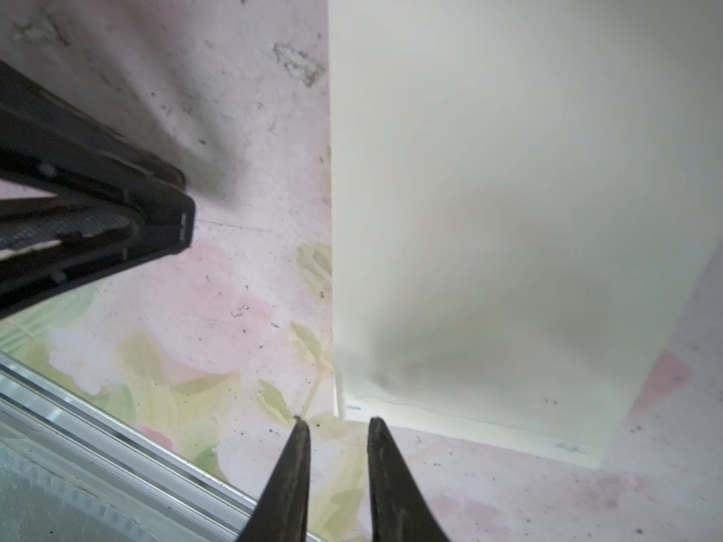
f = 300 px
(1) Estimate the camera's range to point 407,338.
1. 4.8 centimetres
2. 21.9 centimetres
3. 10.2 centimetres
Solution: 3.
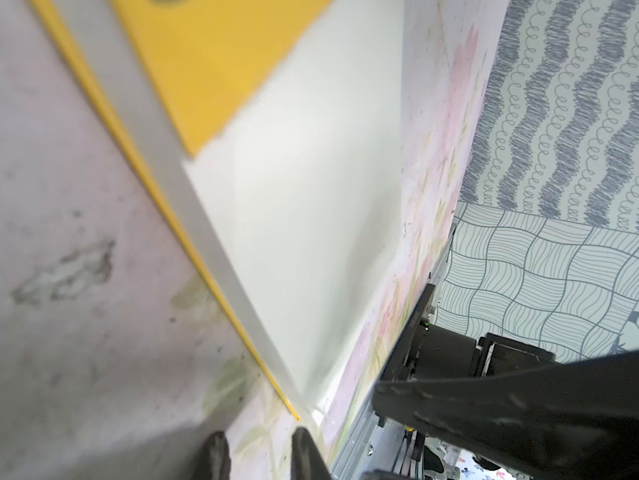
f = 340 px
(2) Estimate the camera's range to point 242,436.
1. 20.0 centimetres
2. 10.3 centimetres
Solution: 2.
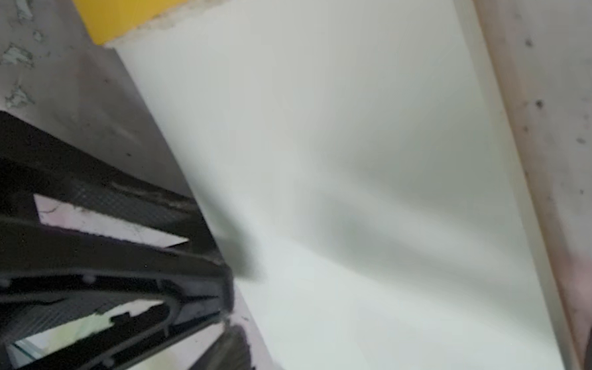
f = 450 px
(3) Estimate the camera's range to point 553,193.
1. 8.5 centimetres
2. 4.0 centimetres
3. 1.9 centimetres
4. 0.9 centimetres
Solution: 1.
